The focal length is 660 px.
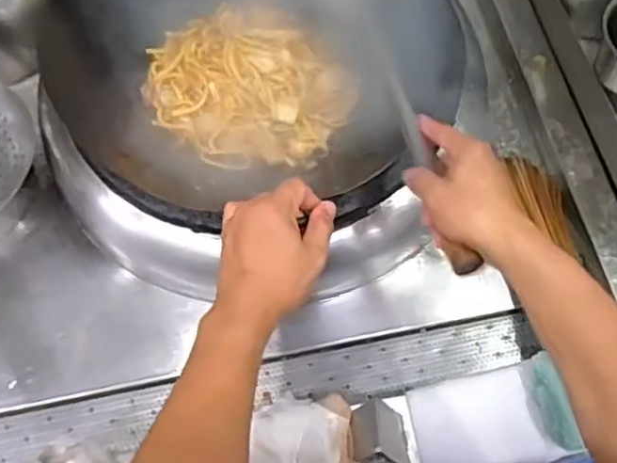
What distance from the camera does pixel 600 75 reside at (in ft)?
2.560

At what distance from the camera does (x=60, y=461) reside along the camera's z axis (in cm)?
62.0

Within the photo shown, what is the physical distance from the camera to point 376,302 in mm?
899

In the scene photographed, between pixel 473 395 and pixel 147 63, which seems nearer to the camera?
pixel 473 395

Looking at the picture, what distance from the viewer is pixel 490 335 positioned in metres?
0.760

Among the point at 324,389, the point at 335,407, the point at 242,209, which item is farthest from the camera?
the point at 324,389

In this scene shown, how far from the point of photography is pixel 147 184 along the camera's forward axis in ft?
2.270

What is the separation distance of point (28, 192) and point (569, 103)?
2.302 feet

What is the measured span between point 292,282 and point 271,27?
43.1 centimetres

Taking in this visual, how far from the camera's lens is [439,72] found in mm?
692

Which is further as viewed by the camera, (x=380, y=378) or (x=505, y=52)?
(x=505, y=52)

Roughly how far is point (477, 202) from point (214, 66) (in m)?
0.415

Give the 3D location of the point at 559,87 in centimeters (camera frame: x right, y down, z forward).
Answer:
(34.6, -19.7, 85.9)

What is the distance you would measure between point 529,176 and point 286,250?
384 millimetres

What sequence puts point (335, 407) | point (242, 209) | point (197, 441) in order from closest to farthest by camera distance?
point (197, 441), point (242, 209), point (335, 407)

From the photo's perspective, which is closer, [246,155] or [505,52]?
[246,155]

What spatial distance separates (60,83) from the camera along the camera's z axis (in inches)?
27.85

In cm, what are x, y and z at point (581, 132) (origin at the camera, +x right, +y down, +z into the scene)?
(36.1, -13.0, 82.4)

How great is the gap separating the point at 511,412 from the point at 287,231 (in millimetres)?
326

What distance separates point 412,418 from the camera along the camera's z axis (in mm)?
678

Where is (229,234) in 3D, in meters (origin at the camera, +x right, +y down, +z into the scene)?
(-0.063, 0.001, 0.559)

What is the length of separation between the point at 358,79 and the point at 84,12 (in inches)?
12.87

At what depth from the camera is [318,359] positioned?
0.769 m
